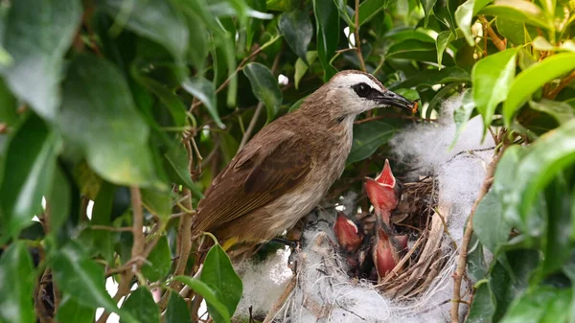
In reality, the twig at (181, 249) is 0.5 cm wide.
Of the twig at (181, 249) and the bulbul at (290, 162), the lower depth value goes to the twig.
